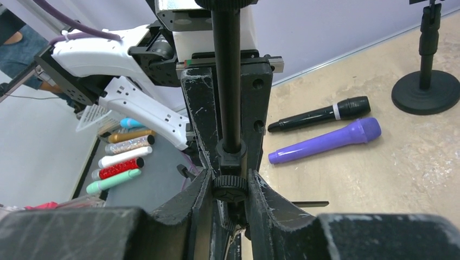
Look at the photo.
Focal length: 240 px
Question: gripper has to go right for the microphone seen at (363, 130)? Yes or no?
Answer: Yes.

Question: Along the gripper's pointing direction, would the microphone seen at (363, 130) lie beyond a 5 inches advance? Yes or no?
Answer: Yes.

